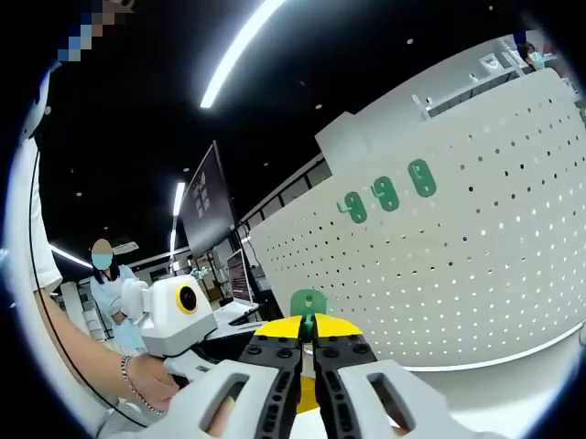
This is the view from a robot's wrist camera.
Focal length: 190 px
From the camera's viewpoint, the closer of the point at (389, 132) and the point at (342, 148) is the point at (389, 132).
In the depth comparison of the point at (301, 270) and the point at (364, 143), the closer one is the point at (301, 270).
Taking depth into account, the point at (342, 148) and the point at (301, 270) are 2.71 meters apart.
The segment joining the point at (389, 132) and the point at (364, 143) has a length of 0.42 meters.
